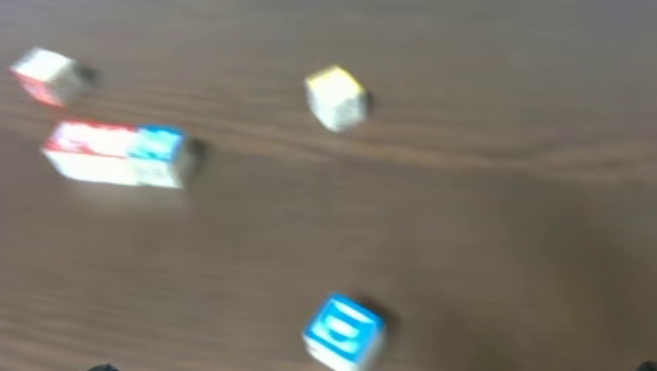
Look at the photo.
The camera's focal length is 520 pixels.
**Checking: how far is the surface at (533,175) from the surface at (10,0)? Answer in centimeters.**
54.7 cm.

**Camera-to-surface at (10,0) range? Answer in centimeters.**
56.6 cm.

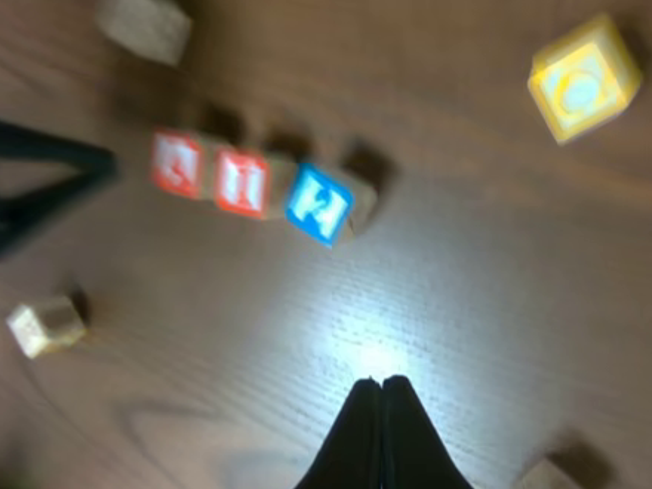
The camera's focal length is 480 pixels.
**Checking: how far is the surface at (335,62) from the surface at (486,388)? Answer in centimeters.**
18.6 cm.

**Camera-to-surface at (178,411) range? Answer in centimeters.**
34.4 cm.

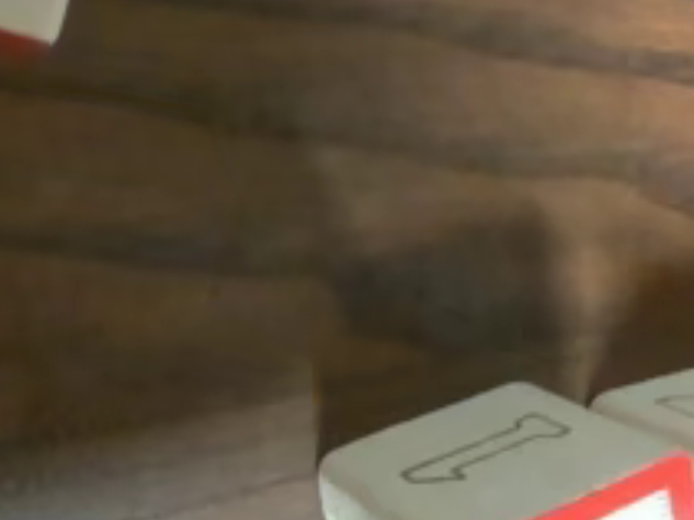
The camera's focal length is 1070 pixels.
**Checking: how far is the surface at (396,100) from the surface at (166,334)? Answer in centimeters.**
3.6 cm.

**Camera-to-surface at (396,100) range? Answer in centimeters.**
12.0 cm.

